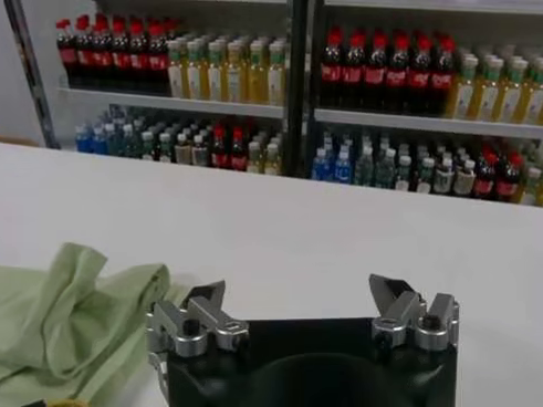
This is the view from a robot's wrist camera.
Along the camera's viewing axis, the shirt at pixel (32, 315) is 0.29 meters out.
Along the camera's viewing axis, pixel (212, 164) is 1.44 meters out.
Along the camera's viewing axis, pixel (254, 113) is 1.32 meters out.
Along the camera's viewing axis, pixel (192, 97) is 1.35 meters out.
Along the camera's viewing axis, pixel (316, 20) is 1.12 meters out.
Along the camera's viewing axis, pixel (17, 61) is 2.12 meters out.
